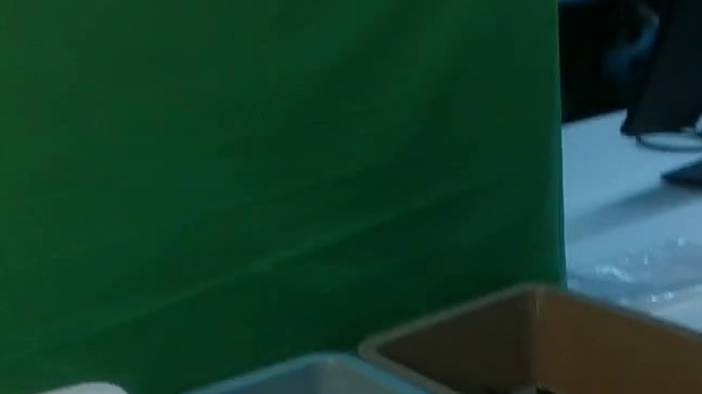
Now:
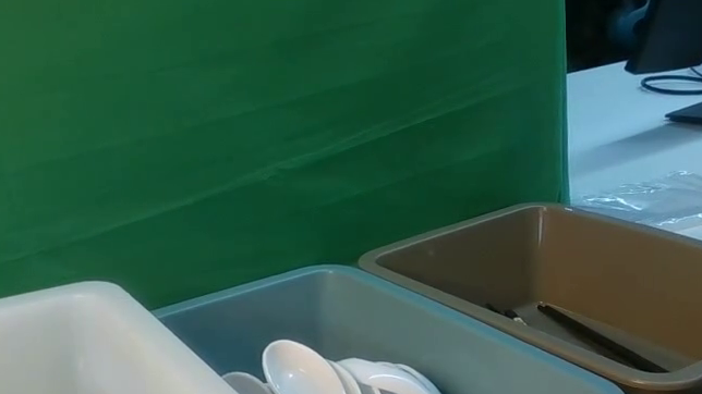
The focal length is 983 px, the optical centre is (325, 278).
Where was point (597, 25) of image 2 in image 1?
[592, 63]
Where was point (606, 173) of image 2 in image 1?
[602, 239]
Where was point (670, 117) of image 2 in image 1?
[665, 177]
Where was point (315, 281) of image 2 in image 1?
[314, 371]
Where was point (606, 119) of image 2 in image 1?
[601, 179]
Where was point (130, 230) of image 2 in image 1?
[133, 325]
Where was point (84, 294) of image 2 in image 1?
out of view
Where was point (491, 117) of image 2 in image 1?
[490, 200]
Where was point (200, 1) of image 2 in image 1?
[205, 103]
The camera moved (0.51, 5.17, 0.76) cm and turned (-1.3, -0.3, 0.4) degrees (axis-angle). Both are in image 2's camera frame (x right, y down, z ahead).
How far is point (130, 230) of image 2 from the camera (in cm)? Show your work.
Same point in image 1: (133, 325)
Lens distortion: small
With the camera's turn undone = (133, 325) rotated by (1.3, 0.3, -0.4) degrees = (139, 304)
Shift in y = 304 - 230 = 74 px
Pixels from centre = 304 - 278 = 26 px
Depth = (focal length * move down - pixels from centre * move ahead) / shift = (983 * 5.17 - 26 * 0.76) / 74 = (5082.11 - 19.76) / 74 = 5062.35 / 74 = 68.4 cm
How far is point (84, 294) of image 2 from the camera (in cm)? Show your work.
Same point in image 1: out of view, so can't triangulate
Depth by eye ≈ 58.9 cm
